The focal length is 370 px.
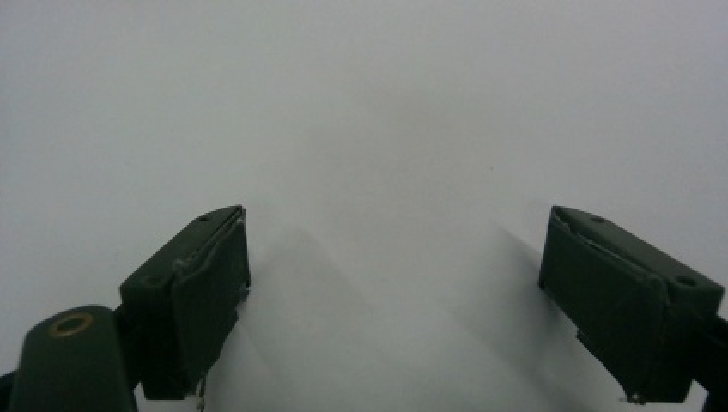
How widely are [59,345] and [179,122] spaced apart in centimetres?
9.4

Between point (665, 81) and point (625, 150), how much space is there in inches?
1.66

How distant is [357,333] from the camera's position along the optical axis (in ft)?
0.319

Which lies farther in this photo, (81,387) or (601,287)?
(601,287)

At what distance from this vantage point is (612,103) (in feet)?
0.445

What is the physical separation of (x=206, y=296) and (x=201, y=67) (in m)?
0.109

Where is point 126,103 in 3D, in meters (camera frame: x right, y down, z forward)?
(-0.086, -0.037, 0.134)

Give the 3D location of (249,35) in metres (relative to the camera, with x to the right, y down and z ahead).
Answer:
(-0.047, -0.070, 0.153)

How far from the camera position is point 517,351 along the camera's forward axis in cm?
9.5

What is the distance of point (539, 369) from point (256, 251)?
0.082 meters

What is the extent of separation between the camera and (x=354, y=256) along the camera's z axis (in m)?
0.107

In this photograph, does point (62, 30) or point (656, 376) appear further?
point (62, 30)

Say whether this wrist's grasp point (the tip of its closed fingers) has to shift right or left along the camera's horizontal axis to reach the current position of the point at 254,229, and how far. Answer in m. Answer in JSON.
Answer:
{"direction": "left", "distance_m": 0.041}

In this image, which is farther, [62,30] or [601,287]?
[62,30]

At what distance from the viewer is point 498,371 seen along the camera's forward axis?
0.306ft

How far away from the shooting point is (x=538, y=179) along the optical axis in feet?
0.393

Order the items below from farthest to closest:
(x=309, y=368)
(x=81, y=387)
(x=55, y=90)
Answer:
(x=55, y=90) > (x=309, y=368) > (x=81, y=387)

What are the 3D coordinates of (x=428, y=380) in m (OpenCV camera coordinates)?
(0.016, 0.043, 0.092)

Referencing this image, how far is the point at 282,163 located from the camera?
4.81 inches

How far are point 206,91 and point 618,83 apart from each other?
15.5 cm

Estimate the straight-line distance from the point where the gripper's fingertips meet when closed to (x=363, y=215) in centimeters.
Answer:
1.0

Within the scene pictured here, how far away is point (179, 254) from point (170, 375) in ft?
0.064

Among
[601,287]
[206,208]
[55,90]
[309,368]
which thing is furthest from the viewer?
[55,90]

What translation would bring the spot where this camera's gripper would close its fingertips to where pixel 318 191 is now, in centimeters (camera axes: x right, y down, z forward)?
(-2.3, -1.1, 0.5)

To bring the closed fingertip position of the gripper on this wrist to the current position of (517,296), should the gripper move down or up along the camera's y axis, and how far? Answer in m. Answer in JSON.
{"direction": "down", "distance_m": 0.018}

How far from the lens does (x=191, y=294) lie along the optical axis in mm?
62

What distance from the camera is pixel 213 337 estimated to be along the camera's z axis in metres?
0.071
